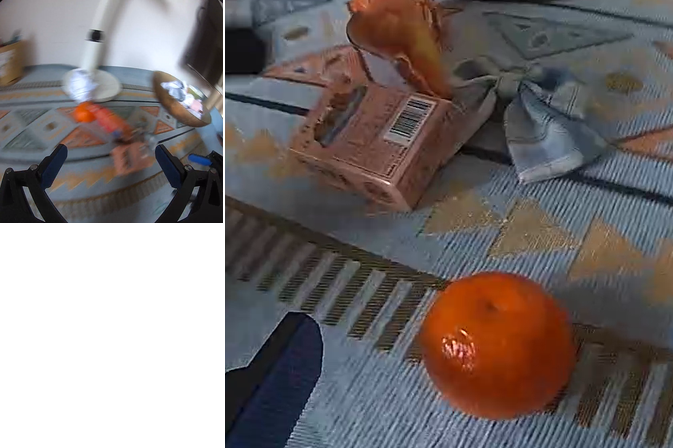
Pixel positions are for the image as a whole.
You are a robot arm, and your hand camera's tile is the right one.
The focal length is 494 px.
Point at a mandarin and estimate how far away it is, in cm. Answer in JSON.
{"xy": [497, 344], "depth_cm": 11.2}
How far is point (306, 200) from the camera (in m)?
0.19
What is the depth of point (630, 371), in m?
0.13
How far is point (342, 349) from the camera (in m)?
0.14
